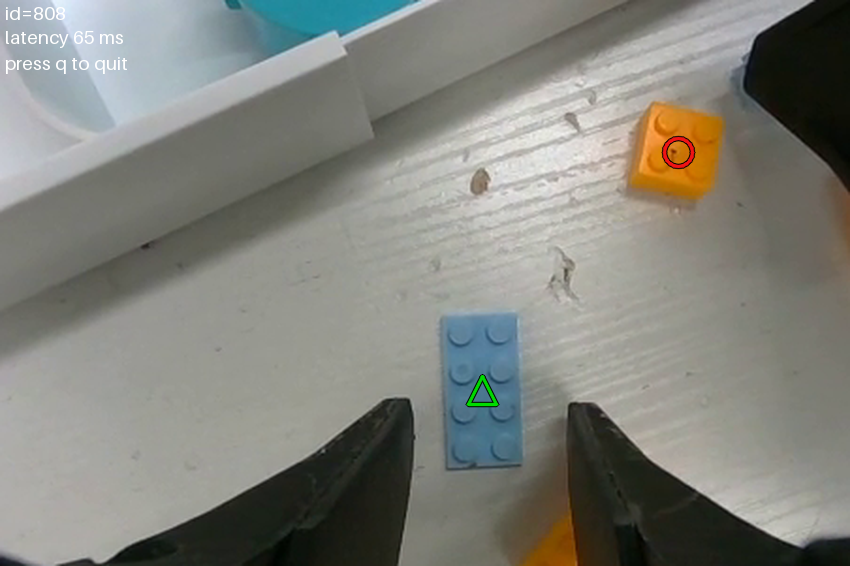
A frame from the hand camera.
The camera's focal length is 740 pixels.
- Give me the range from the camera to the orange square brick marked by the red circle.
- 15 centimeters
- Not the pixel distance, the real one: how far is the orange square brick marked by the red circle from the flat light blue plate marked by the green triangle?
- 6 centimeters
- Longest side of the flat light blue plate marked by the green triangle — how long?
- 3 centimeters
